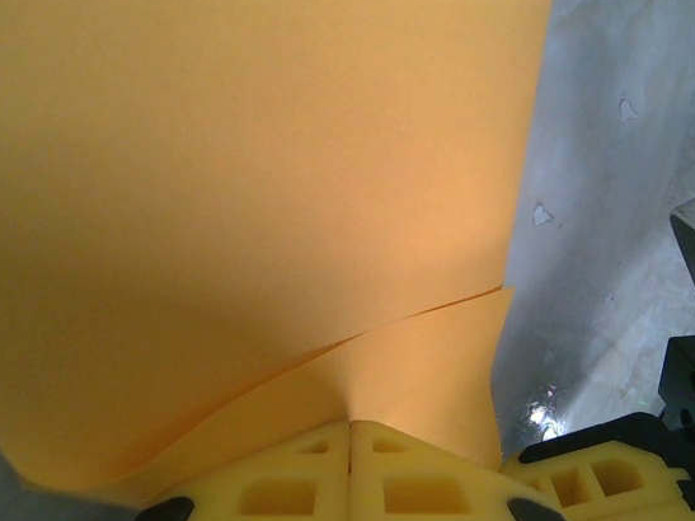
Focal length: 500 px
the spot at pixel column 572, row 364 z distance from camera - 17.9 cm
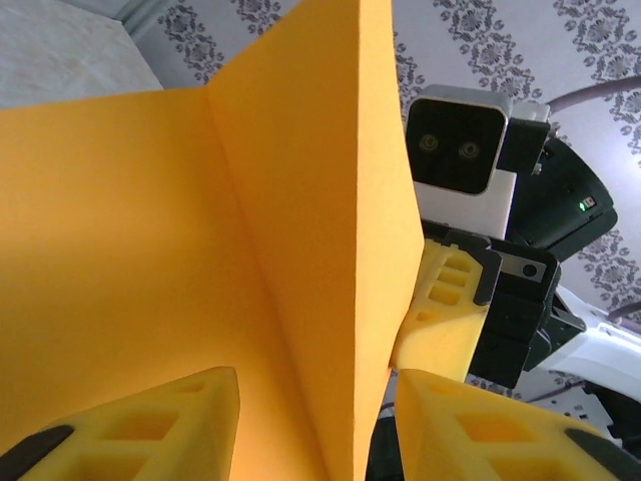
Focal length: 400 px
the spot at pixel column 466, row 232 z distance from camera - 20.0 cm
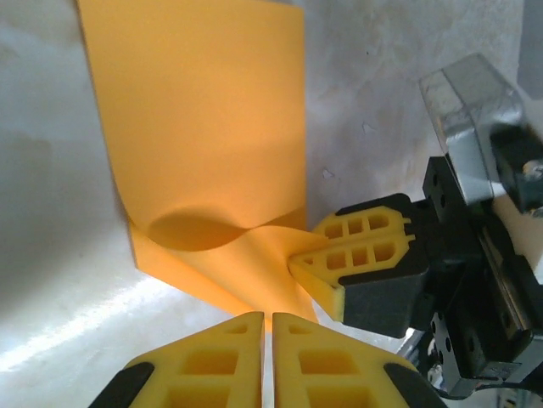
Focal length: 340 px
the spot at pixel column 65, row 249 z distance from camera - 10.9 cm
